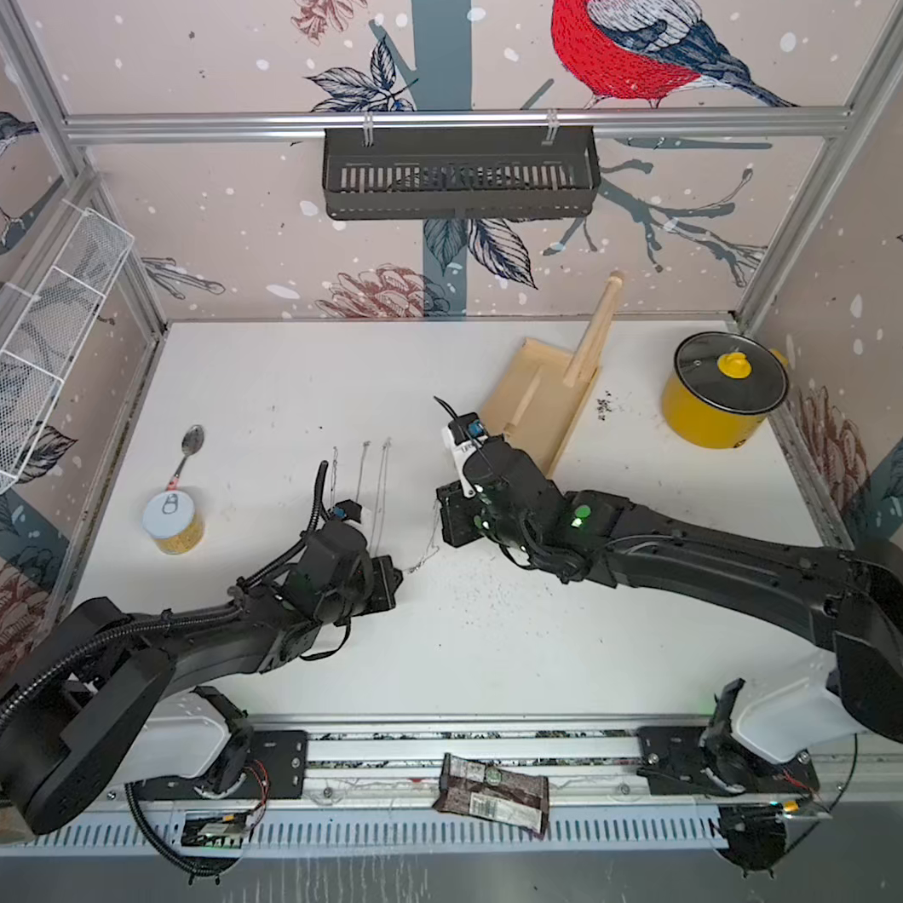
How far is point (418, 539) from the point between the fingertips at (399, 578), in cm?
7.0
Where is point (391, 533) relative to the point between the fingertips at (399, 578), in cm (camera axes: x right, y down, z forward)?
-1.4, -4.6, 6.8
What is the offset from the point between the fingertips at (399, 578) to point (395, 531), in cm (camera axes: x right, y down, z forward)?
-0.7, -5.0, 6.6
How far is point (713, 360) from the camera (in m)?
0.989
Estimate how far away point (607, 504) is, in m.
0.596
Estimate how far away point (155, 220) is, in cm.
109.1
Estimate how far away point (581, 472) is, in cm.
102.8
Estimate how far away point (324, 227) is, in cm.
111.8
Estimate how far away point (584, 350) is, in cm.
85.5
